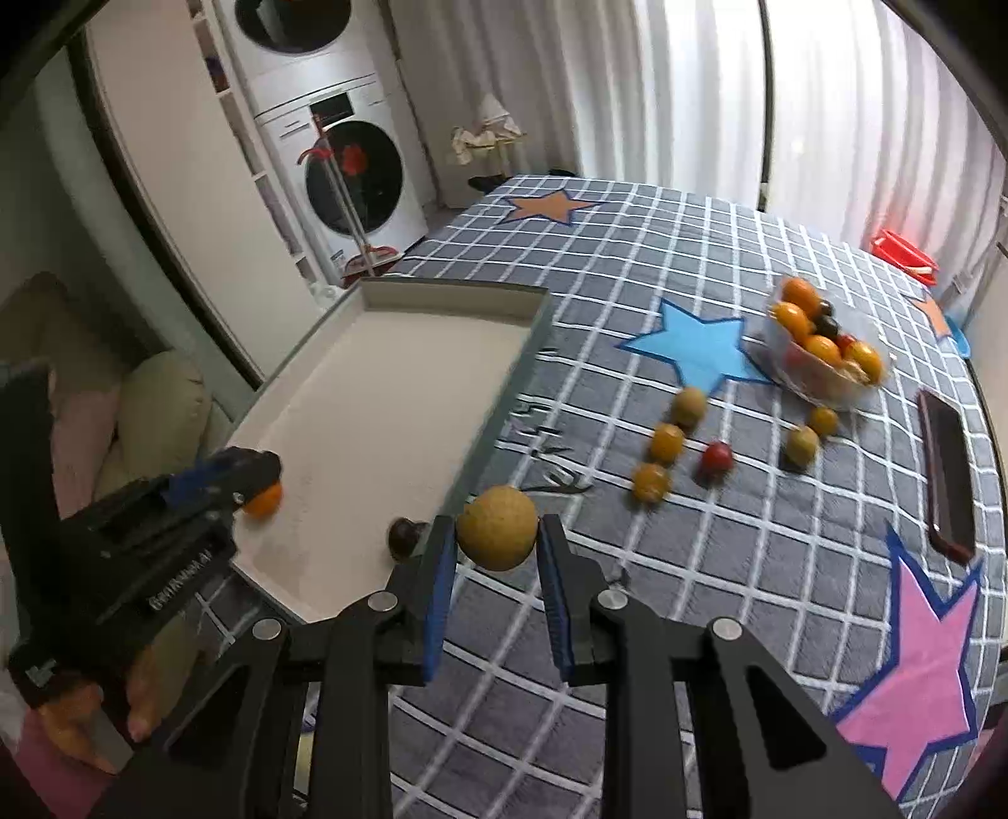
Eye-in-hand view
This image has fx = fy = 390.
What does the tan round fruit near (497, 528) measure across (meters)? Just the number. 0.026
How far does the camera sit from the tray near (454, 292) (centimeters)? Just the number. 33.2
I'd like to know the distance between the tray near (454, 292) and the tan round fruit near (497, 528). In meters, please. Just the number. 0.272
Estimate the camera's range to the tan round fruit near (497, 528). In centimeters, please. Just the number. 10.8
